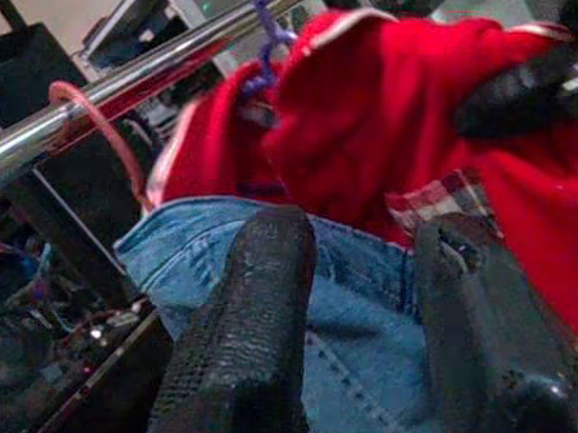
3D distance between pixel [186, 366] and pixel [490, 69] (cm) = 21.3
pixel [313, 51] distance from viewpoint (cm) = 26.0
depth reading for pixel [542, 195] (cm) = 24.6
